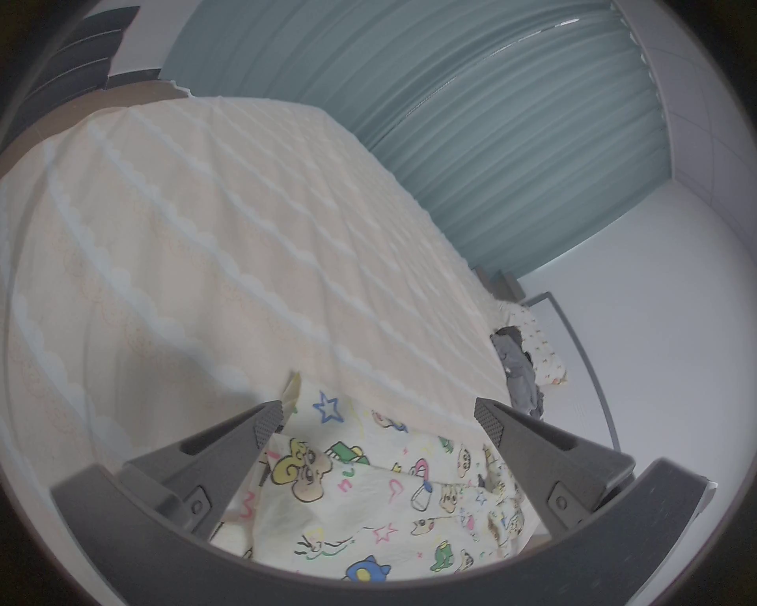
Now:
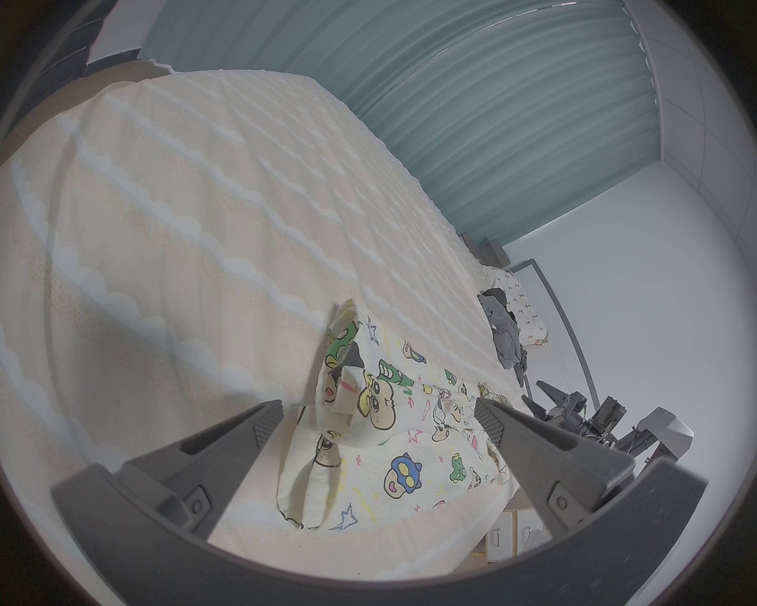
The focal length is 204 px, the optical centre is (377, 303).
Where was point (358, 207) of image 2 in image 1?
[347, 245]
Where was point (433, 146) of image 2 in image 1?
[444, 178]
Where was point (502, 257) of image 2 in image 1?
[517, 291]
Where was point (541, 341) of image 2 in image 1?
[558, 380]
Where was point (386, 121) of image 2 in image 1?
[396, 153]
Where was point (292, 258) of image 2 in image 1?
[240, 316]
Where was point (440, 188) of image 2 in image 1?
[452, 220]
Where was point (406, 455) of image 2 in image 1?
[369, 558]
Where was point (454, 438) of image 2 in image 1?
[442, 527]
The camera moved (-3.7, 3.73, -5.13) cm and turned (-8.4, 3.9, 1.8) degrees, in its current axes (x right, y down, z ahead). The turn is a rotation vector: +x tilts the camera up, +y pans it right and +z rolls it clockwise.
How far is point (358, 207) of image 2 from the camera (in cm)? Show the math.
Same point in image 1: (347, 245)
Lens distortion: small
With the camera's turn undone = (347, 245) rotated by (8.4, -3.9, -1.8) degrees = (328, 211)
Shift in x = 328 - 358 = -30 px
Pixels from centre = 328 - 377 = -49 px
Depth = (focal length * move right - pixels from centre * move ahead) / shift = (204 * (-3.7) - (-49) * (-5.13)) / (-30) = (-754.8 - 251.37) / (-30) = -1006.17 / (-30) = 33.5 cm
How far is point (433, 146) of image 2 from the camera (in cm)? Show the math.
Same point in image 1: (444, 178)
Lens distortion: too large to triangulate
Estimated depth ~ 111.3 cm
